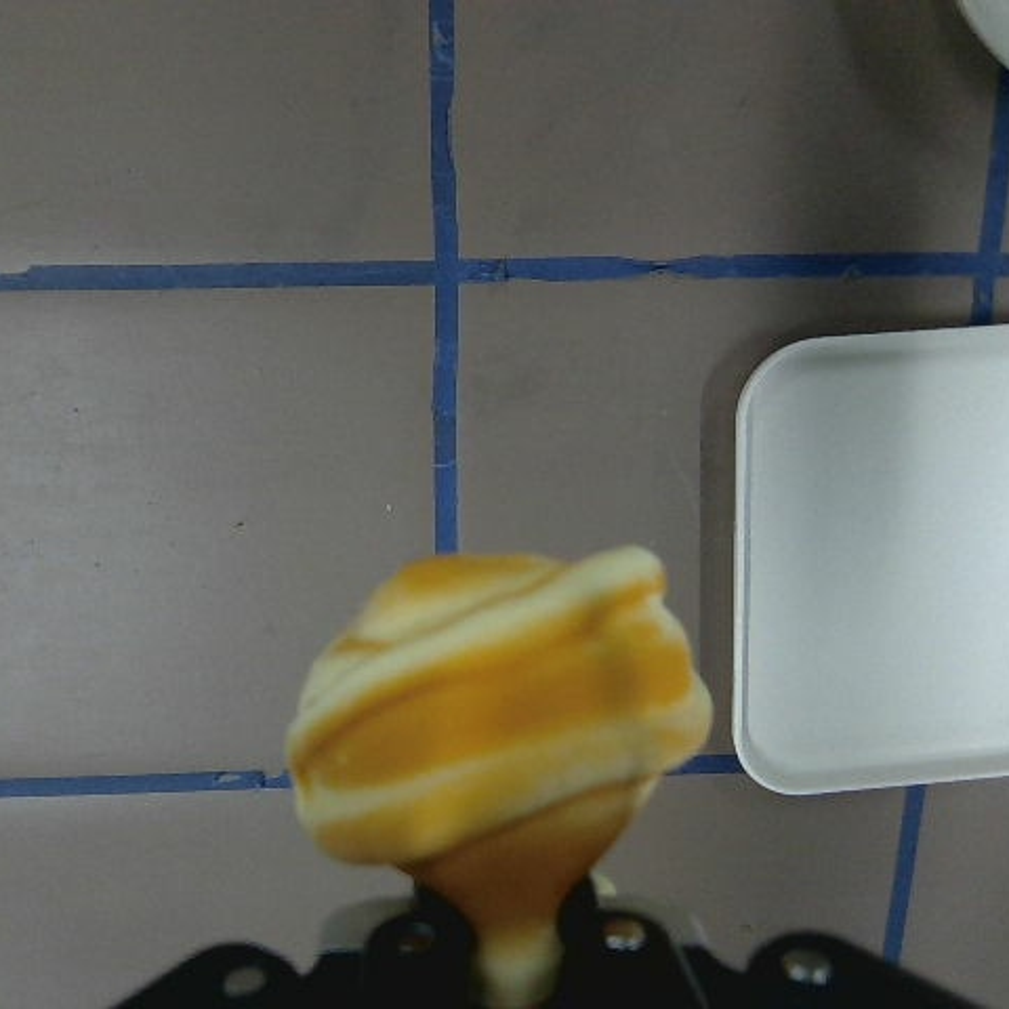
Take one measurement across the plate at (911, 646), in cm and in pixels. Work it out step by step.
True size ≈ 22.2 cm
Edge pixels: (910, 333), (910, 783)
Apparent size = 783 − 333 = 450 px
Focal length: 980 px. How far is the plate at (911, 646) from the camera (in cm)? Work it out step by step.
Distance = focal length × true size ÷ apparent size = 980 × 22.2 ÷ 450 = 48.3 cm
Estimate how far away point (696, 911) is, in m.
0.503
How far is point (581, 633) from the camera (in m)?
0.124
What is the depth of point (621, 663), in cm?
12.4
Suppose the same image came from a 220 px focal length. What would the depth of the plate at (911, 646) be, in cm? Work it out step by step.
Distance = focal length × true size ÷ apparent size = 220 × 22.2 ÷ 450 = 10.9 cm
